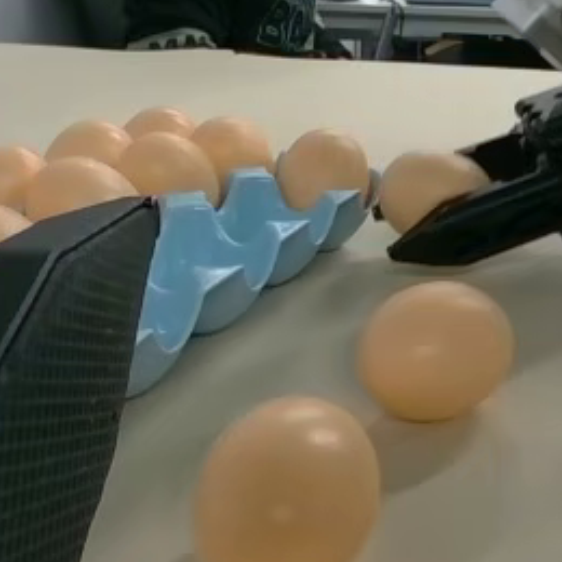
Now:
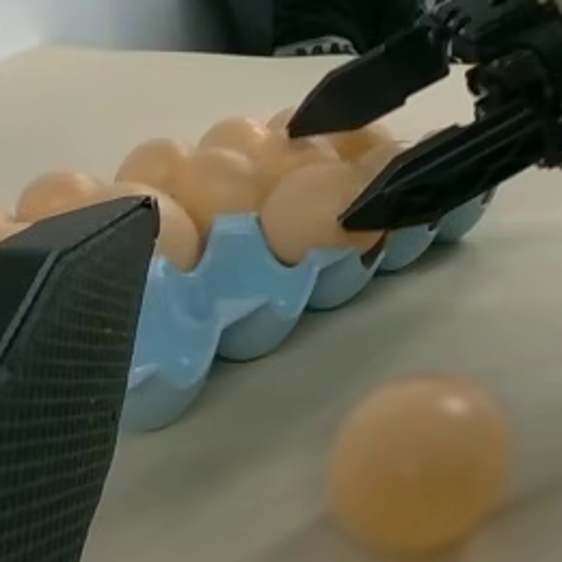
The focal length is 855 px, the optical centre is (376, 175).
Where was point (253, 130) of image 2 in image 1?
[111, 136]
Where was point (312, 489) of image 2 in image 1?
[190, 559]
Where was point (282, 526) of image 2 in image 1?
out of view
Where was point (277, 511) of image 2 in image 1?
out of view
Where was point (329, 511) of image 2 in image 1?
out of view
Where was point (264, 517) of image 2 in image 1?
out of view
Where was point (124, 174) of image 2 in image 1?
out of view
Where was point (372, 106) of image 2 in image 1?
moved
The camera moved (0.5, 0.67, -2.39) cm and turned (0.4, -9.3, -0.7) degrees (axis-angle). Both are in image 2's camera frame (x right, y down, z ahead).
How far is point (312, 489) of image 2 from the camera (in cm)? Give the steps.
Same point in image 1: (190, 559)
Lens distortion: small
Without the rotation = (190, 559) rotated by (-0.4, 9.3, 0.7) degrees = (327, 556)
Parallax in y = 556 − 489 = 67 px
Pixels from centre = 556 − 175 = 381 px
Depth = (focal length × move down − pixels from centre × move ahead) / parallax = (855 × 0.67 − 381 × (-2.39)) / 67 = (572.85 − (-910.59)) / 67 = 1483.44 / 67 = 22.1 cm
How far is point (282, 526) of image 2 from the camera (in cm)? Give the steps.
Same point in image 1: out of view, so can't triangulate
Estimated depth ≈ 20.4 cm
